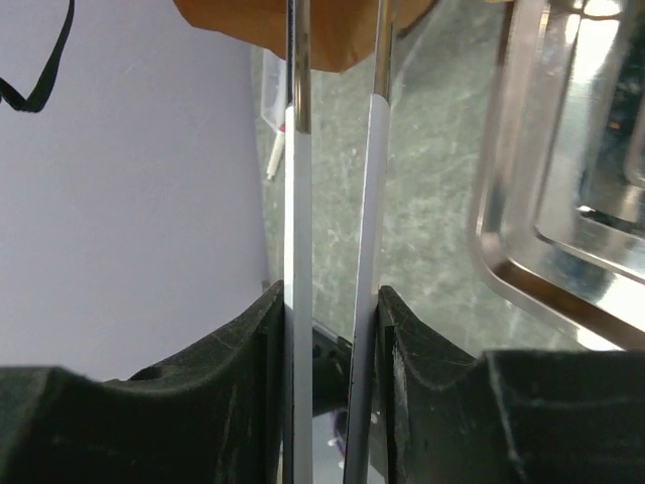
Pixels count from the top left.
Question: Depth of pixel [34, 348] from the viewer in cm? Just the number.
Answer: 63.3

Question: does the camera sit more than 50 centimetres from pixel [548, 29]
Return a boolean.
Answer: false

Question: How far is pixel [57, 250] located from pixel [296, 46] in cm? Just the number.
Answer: 62.9

